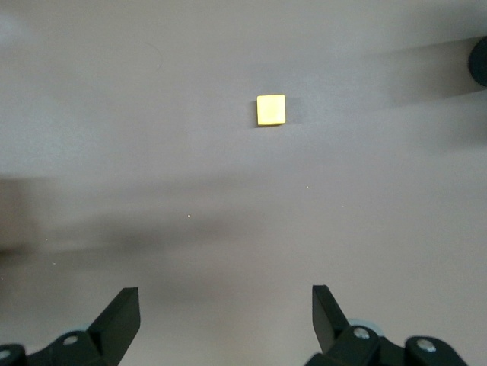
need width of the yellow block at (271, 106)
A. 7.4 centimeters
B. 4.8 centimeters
B
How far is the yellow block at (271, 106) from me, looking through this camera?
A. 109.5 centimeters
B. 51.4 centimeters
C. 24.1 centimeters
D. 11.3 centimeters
B
